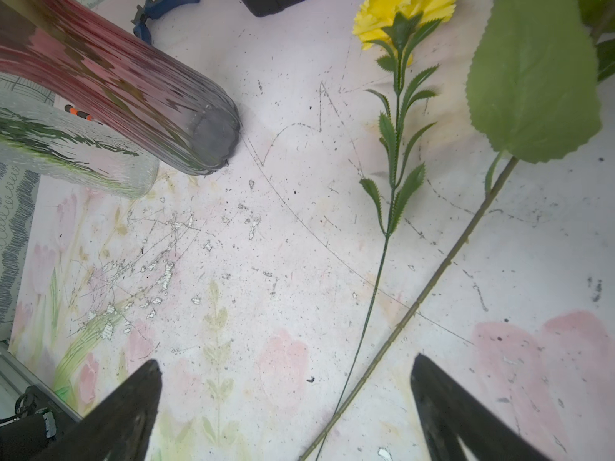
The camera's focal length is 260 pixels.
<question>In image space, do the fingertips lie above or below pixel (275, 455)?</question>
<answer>In the frame, the fingertips are above pixel (275, 455).</answer>
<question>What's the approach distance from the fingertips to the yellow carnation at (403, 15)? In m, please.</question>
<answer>Around 0.175 m forward.</answer>
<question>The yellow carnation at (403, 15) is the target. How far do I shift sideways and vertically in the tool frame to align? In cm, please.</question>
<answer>Go 8.7 cm to the right and 13.2 cm up.</answer>
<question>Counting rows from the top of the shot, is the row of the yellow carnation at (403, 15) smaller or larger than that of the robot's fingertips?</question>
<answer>The row number is smaller for the yellow carnation at (403, 15).</answer>
